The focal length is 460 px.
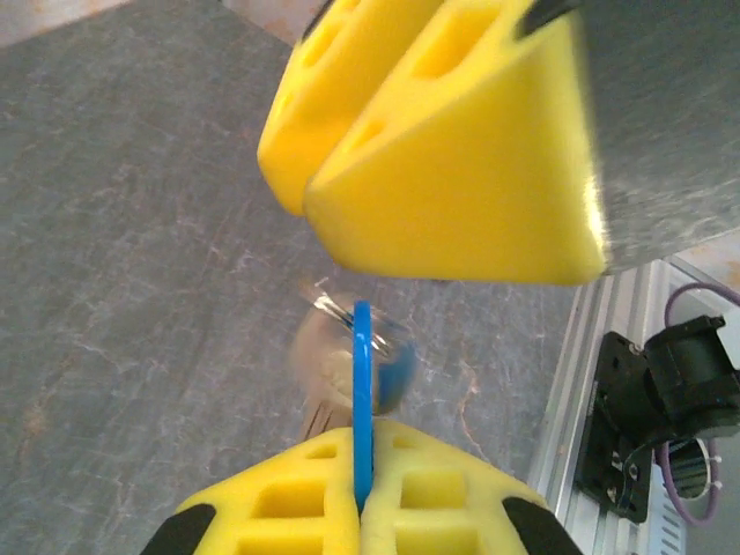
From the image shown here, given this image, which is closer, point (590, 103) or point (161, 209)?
point (590, 103)

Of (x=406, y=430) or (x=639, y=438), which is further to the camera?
(x=639, y=438)

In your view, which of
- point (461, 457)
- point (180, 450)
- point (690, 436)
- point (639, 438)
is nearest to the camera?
point (461, 457)

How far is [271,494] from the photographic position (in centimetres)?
6.9

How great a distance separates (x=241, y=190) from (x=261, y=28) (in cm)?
33.3

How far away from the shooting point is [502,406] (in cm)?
44.0

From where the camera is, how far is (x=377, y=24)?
8.3cm

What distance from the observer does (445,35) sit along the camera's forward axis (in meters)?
0.06

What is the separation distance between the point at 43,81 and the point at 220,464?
1.494ft

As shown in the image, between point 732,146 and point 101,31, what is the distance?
69.5 centimetres

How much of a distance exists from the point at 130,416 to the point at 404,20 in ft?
1.14

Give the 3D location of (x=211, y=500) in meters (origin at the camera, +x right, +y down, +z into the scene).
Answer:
(-0.022, 0.031, 0.064)

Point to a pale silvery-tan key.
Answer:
(332, 306)

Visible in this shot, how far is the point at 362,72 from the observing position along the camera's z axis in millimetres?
85

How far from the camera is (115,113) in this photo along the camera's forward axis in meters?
0.50

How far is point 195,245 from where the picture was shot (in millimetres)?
436

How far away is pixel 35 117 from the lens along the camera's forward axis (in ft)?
1.51

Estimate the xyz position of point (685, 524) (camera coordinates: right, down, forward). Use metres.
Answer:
(0.305, 0.233, 0.428)
